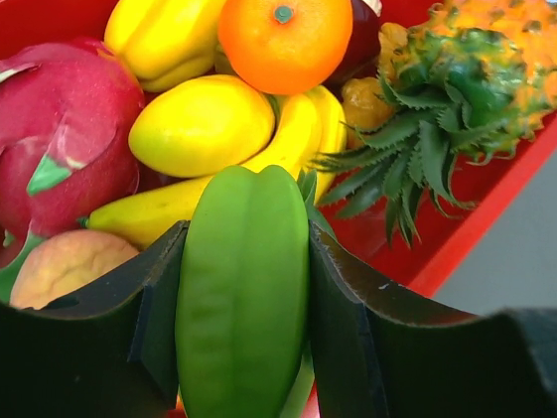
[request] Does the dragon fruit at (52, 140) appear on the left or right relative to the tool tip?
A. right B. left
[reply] B. left
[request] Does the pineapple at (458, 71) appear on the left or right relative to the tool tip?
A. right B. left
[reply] A. right
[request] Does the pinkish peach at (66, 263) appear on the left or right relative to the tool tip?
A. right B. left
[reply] B. left
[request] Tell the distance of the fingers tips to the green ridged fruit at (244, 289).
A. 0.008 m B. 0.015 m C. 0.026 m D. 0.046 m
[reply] D. 0.046 m
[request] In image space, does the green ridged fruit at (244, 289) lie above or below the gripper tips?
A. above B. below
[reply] B. below
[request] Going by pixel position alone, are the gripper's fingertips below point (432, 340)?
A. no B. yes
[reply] A. no
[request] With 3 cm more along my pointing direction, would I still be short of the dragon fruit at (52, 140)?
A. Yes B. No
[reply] A. Yes
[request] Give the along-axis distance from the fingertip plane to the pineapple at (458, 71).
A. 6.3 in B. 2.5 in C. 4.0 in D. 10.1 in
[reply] C. 4.0 in
